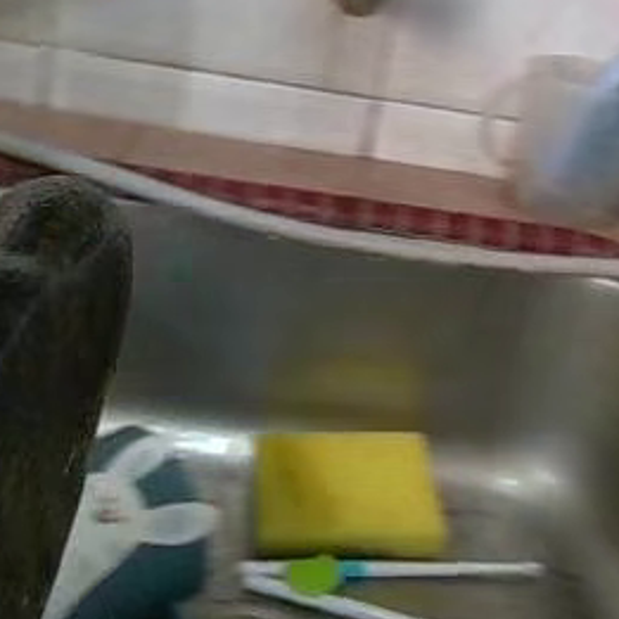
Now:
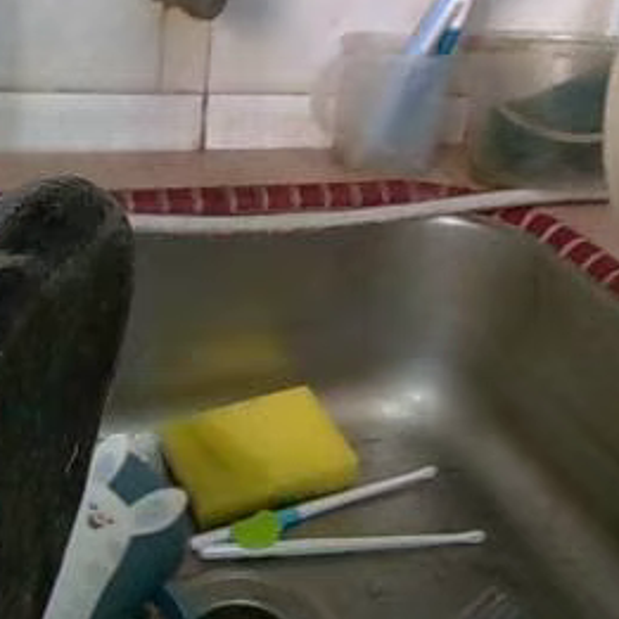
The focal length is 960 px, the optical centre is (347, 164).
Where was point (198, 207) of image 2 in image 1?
[325, 215]
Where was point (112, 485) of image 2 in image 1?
[138, 483]
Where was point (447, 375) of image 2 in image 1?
[586, 462]
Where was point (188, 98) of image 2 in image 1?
[357, 101]
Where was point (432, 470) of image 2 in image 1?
[538, 568]
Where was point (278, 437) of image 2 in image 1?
[363, 481]
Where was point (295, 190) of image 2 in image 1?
[441, 217]
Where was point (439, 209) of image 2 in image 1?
[600, 270]
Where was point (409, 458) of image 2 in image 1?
[515, 546]
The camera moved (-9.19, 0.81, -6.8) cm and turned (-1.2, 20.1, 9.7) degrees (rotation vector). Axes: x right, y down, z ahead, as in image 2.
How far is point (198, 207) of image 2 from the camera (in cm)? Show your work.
Match in image 1: (325, 215)
Lens distortion: small
Without the rotation = (325, 215) rotated by (1.2, -20.1, -9.7) degrees = (-19, 231)
Disparity in x = -19 − 198 = -217 px
Pixels from centre = -19 − 347 = -366 px
Depth = (focal length × move right − pixels from centre × move ahead) / disparity = (960 × (-9.19) − (-366) × (-6.8)) / (-217) = (-8822.4 − 2488.8) / (-217) = -11311.2 / (-217) = 52.1 cm
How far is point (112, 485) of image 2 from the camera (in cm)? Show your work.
Match in image 1: (138, 483)
Lens distortion: small
Without the rotation = (138, 483) rotated by (1.2, -20.1, -9.7) degrees = (-188, 570)
Disparity in x = -188 − 112 = -300 px
Pixels from centre = -188 − 347 = -535 px
Depth = (focal length × move right − pixels from centre × move ahead) / disparity = (960 × (-9.19) − (-535) × (-6.8)) / (-300) = (-8822.4 − 3638) / (-300) = -12460.4 / (-300) = 41.5 cm
